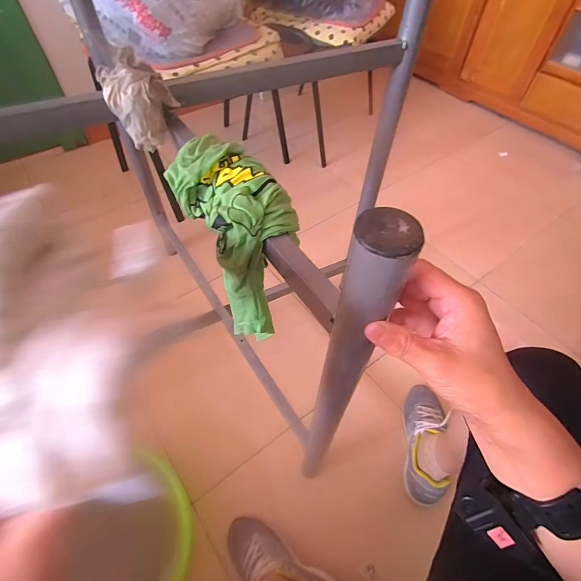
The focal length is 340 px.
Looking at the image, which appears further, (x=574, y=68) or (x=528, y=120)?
(x=528, y=120)

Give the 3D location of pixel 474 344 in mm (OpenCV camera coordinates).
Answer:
(122, 36, 230)

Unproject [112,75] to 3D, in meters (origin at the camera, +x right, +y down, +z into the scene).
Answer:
(-0.206, -0.248, 0.398)

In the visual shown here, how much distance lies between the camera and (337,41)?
1135 millimetres

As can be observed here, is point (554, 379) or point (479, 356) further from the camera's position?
point (554, 379)

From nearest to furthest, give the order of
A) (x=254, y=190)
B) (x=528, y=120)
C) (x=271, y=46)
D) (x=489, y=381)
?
(x=489, y=381) → (x=254, y=190) → (x=271, y=46) → (x=528, y=120)

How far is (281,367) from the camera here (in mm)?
867

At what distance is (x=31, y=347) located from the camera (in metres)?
0.13

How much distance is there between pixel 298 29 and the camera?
114.8cm

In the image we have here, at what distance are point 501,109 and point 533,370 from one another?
1793 mm

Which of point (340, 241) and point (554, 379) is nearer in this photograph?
point (554, 379)

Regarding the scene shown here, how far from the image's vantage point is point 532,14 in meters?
1.44

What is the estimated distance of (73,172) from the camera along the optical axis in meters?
1.63

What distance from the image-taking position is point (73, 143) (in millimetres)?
1580

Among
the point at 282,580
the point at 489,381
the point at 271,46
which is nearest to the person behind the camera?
the point at 489,381

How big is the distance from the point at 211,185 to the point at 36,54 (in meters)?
1.44

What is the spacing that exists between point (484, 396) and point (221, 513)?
0.70 m

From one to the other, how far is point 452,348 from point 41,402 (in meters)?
0.23

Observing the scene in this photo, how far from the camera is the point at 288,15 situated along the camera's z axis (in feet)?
3.85

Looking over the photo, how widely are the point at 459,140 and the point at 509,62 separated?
0.41m

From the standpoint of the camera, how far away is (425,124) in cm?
172.8

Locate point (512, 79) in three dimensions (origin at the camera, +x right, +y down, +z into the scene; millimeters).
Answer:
(1039, -990, 1619)

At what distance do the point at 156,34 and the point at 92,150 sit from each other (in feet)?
3.23
